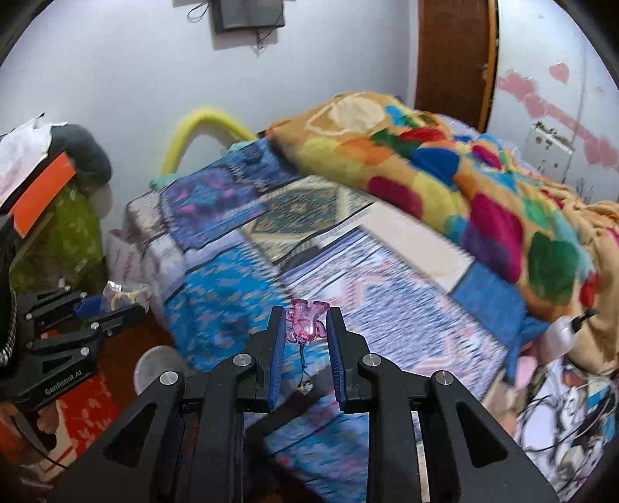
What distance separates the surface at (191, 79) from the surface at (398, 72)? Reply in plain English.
Close to 2128 millimeters.
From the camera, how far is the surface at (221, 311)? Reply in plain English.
I'd say 330 millimeters.
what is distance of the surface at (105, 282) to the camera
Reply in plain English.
The surface at (105, 282) sits about 789 millimeters away.
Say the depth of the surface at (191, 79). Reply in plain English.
The depth is 835 millimeters.
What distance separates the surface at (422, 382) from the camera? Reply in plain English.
About 64 millimeters.
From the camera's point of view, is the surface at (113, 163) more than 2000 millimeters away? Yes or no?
no
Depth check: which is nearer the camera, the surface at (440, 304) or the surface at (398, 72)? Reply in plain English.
The surface at (440, 304), I think.
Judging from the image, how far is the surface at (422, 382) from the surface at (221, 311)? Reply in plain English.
312 millimeters
